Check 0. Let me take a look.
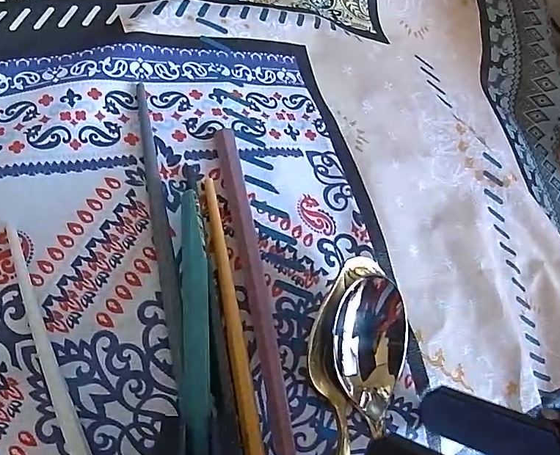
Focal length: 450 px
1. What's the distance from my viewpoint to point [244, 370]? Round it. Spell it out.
thirteen centimetres
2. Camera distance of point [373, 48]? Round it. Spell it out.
twenty-four centimetres
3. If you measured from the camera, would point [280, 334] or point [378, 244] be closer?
point [280, 334]
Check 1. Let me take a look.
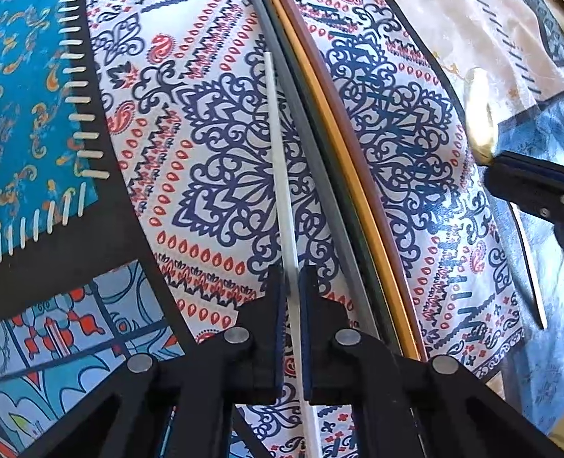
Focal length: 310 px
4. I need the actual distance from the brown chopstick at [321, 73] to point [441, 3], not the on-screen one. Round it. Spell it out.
twelve centimetres
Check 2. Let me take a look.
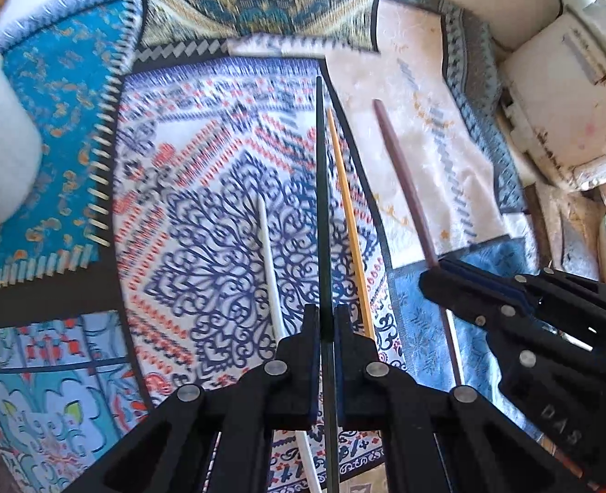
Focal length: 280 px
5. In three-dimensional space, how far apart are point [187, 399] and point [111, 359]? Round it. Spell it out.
eleven centimetres
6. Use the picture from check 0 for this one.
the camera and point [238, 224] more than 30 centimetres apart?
nope
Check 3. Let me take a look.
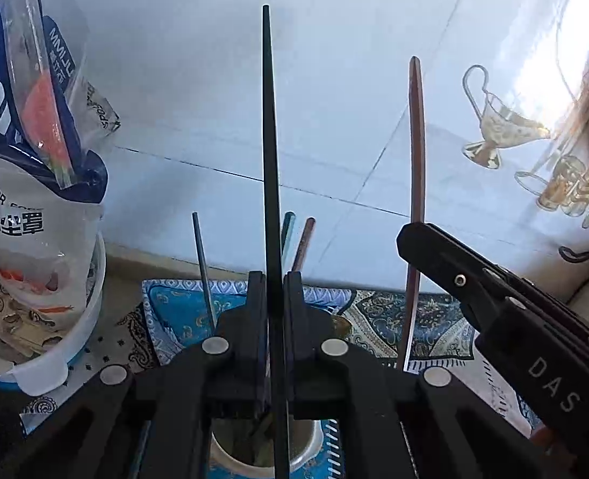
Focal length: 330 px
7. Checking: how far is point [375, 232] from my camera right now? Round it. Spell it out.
thirty-three centimetres
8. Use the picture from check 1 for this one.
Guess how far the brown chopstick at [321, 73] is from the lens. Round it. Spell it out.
thirteen centimetres
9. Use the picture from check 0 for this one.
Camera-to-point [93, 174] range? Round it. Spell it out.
fourteen centimetres
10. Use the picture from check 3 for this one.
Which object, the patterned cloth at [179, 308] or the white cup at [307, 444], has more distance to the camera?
the patterned cloth
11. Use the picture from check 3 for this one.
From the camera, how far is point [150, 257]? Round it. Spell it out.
thirty-three centimetres
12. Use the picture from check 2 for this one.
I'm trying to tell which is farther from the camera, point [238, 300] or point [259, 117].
point [259, 117]
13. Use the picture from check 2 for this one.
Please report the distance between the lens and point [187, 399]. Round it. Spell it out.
six centimetres
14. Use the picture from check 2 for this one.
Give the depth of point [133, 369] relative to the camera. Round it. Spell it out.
thirteen centimetres
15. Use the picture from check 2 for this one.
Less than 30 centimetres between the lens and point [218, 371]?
yep
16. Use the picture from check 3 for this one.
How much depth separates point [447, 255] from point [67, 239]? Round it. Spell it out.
five centimetres
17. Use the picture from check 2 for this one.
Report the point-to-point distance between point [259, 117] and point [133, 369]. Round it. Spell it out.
eighteen centimetres
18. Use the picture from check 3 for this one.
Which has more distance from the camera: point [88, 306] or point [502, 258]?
point [502, 258]
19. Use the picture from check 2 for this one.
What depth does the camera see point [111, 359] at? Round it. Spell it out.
thirteen centimetres
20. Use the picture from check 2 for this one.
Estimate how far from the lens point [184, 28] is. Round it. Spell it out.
eighteen centimetres
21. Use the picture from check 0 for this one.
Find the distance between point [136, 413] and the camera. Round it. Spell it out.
eleven centimetres
